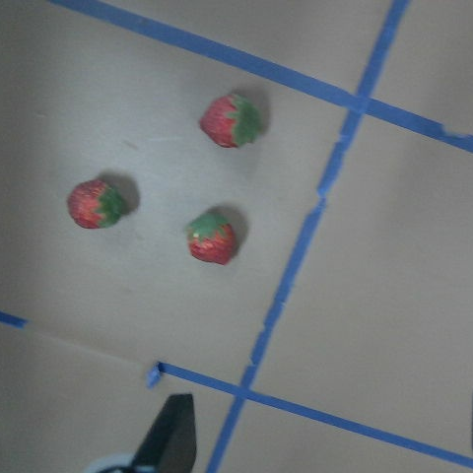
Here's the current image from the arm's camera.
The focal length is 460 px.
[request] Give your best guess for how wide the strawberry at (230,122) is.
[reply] Roughly 0.031 metres.
